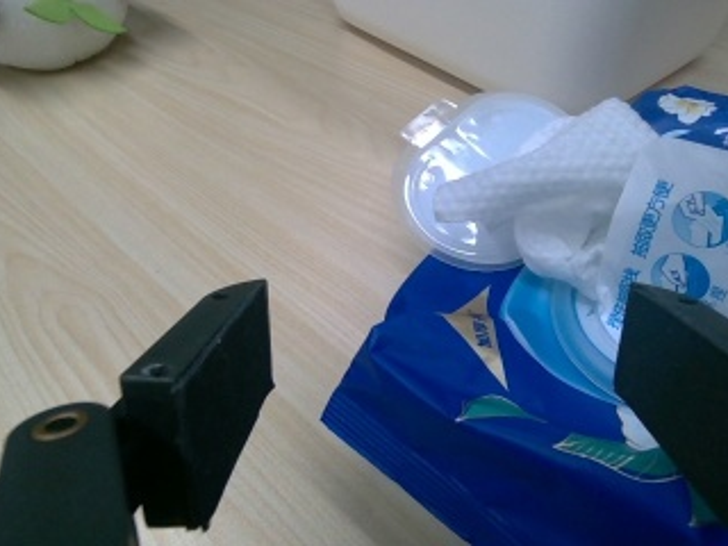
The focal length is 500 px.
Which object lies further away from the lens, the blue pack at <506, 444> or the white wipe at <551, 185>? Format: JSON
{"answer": "white wipe"}
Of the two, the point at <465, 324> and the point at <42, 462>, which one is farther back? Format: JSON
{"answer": "point at <465, 324>"}
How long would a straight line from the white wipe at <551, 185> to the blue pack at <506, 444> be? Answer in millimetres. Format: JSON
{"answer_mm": 71}
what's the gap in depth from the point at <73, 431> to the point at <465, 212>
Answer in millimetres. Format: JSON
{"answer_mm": 79}
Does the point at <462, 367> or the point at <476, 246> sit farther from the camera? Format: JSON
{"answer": "point at <476, 246>"}
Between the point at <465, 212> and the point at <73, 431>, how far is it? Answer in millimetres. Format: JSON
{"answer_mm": 109}
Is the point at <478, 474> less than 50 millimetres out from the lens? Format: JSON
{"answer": false}
